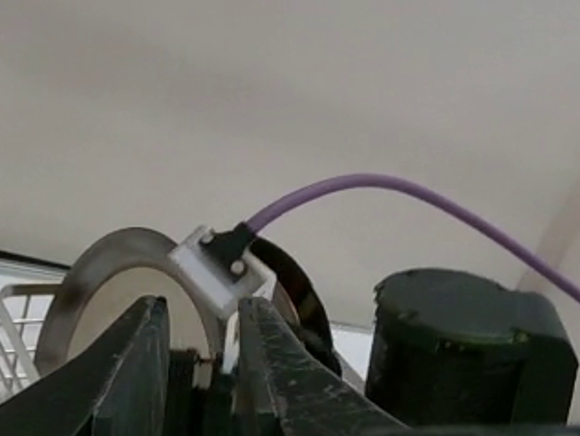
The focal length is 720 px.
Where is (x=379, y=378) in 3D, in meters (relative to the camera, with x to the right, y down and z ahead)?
(0.034, 0.062, 0.278)

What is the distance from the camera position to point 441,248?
3.381 feet

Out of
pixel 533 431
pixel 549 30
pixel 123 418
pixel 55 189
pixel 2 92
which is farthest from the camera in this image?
pixel 549 30

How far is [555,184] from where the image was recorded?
3.446ft

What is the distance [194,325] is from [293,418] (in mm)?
382

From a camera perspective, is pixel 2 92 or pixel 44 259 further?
pixel 44 259

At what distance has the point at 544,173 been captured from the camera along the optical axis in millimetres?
1030

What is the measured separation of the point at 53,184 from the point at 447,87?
48.1 centimetres

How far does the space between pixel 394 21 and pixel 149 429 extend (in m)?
0.758

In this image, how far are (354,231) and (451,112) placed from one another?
193mm

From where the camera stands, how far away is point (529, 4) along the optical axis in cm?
87.8

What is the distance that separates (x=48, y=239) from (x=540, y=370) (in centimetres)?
64.4

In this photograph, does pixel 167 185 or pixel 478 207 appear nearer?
pixel 167 185

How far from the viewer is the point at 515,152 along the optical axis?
3.244 feet

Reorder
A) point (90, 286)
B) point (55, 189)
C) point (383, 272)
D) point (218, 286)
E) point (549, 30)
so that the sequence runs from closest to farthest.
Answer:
1. point (218, 286)
2. point (90, 286)
3. point (55, 189)
4. point (549, 30)
5. point (383, 272)

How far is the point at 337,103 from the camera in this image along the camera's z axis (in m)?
0.846

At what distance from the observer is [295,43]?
78.8cm

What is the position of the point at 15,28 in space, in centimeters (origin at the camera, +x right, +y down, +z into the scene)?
(-26.3, -18.2, 66.8)

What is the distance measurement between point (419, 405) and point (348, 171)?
2.125 ft

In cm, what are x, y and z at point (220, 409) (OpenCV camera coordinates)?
(-2.7, 7.5, 27.8)

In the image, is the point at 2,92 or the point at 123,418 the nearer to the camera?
the point at 123,418

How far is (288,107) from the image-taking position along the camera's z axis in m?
0.823

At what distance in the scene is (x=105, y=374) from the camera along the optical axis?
0.316ft
